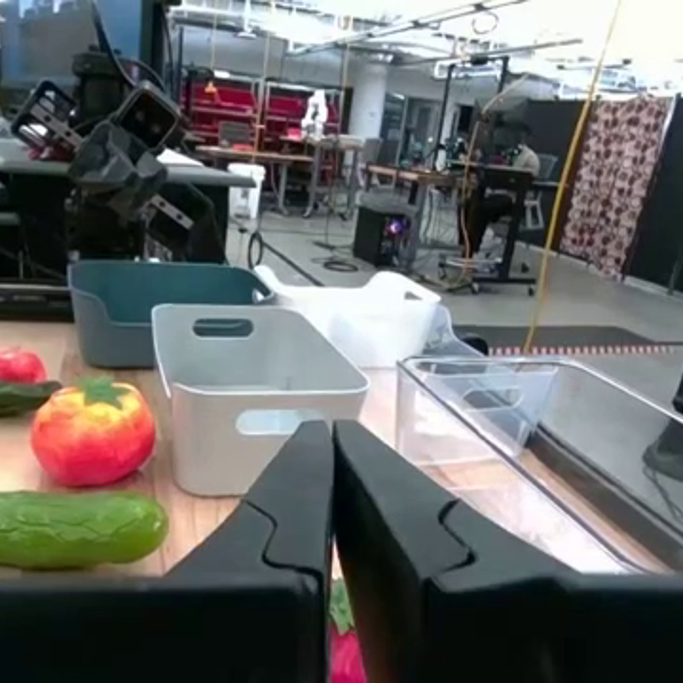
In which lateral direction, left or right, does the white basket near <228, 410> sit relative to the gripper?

For the white basket near <228, 410>, it's left.

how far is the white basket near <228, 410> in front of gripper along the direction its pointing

Estimated 256 mm.

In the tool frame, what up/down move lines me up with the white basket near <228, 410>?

It's 122 mm down in the gripper's frame.

